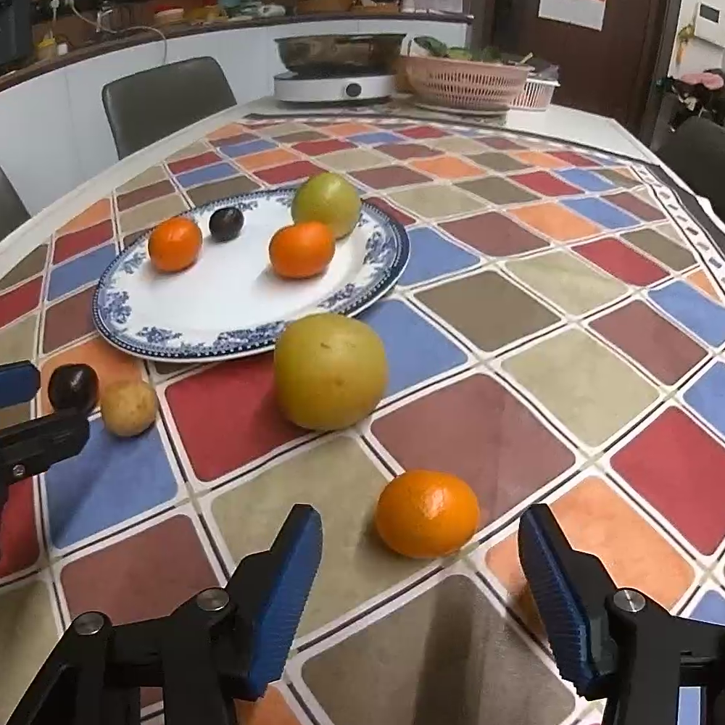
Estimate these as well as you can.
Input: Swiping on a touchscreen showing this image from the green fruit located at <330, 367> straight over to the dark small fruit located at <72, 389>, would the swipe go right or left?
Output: Left
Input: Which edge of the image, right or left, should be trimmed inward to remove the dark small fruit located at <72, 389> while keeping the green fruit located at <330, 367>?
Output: Left
